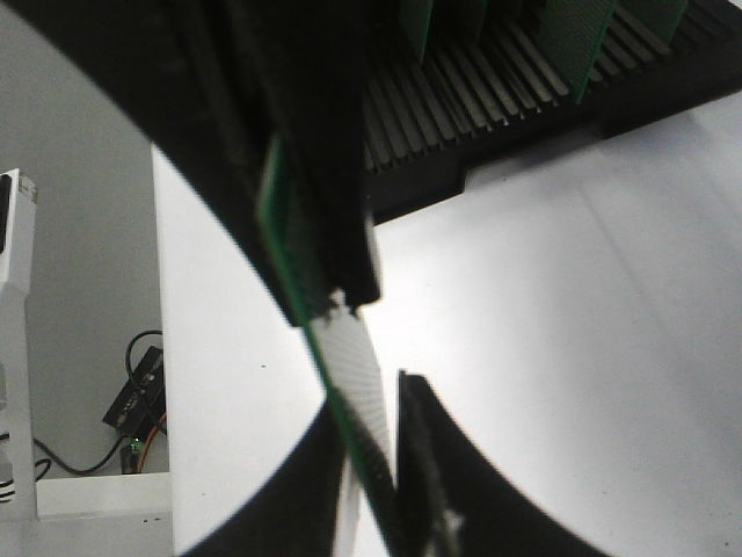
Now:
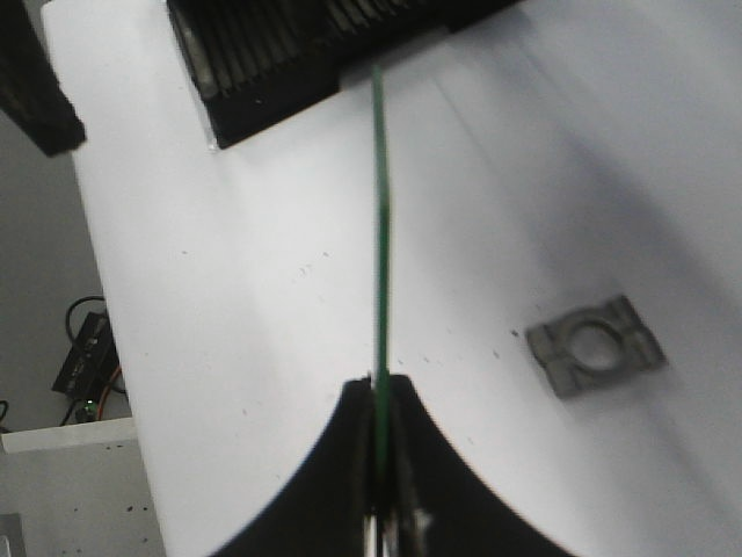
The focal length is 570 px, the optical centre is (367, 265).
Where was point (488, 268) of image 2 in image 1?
[647, 457]
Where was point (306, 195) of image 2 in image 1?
[411, 314]
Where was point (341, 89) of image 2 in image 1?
[465, 191]
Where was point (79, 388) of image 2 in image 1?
[128, 424]
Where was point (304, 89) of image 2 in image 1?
[421, 187]
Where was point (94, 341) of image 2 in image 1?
[151, 377]
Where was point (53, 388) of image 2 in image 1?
[104, 420]
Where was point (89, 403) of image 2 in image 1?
[136, 441]
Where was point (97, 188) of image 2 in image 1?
[176, 269]
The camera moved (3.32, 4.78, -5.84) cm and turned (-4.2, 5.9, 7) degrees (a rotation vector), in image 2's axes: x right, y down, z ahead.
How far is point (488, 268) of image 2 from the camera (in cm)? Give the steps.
In image 1: (647, 457)
Lens distortion: small
Corrected for the turn = (647, 457) rotated by (4.2, -5.9, -7) degrees = (590, 375)
Shift in y = 375 - 268 = 107 px
Pixels from centre = 375 - 265 = 110 px
Depth = (focal length * move down - pixels from centre * move ahead) / shift = (570 * 4.78 - 110 * (-5.84)) / 107 = (2724.6 - (-642.4)) / 107 = 3367 / 107 = 31.5 cm
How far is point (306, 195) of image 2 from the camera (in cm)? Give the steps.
In image 1: (411, 314)
Lens distortion: small
Corrected for the turn = (411, 314) rotated by (4.2, -5.9, -7) degrees = (355, 270)
Shift in y = 270 - 195 = 75 px
Pixels from centre = 270 - 265 = 5 px
Depth = (focal length * move down - pixels from centre * move ahead) / shift = (570 * 4.78 - 5 * (-5.84)) / 75 = (2724.6 - (-29.2)) / 75 = 2753.8 / 75 = 36.7 cm
